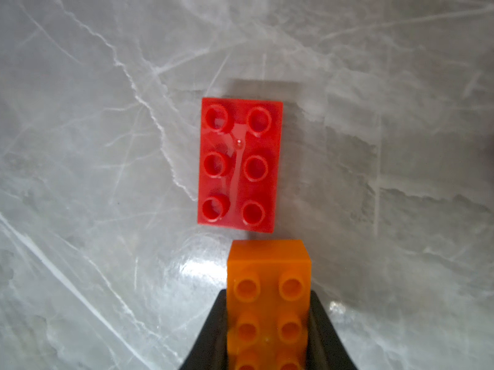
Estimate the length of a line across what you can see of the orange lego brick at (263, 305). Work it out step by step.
Physical size ≈ 3.2 cm
Opposite edges: (226, 305), (309, 305)
Size in pixels = 309 - 226 = 83 px
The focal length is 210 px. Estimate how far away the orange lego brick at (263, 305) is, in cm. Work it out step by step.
Depth = focal length * physical size / size in pixels = 210 * 3.2 / 83 = 8.1 cm
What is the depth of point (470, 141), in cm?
8.9
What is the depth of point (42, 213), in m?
0.117
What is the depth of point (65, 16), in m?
0.103
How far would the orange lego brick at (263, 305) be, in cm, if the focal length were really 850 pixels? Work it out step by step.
Depth = focal length * physical size / size in pixels = 850 * 3.2 / 83 = 32.8 cm
